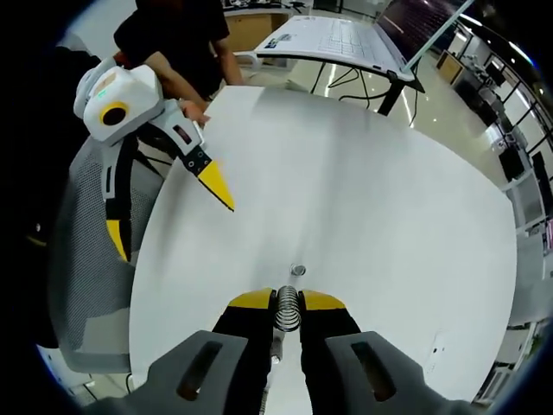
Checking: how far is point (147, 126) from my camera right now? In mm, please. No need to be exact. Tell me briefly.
Close to 126 millimeters.
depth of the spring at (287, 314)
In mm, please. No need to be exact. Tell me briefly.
92 millimeters, roughly.
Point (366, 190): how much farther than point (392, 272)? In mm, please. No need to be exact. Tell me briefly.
Just about 40 millimeters.
